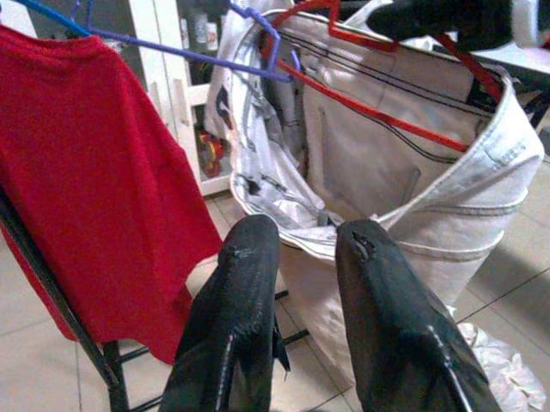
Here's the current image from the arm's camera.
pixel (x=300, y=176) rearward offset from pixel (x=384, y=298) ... 40.6cm.
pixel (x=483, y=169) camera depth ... 25.8cm.
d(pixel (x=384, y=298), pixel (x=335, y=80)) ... 35.9cm.
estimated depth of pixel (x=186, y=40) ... 107.3cm.
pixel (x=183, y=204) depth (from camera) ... 46.6cm.
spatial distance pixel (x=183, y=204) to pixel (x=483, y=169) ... 34.8cm.
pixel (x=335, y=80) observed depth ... 38.6cm.
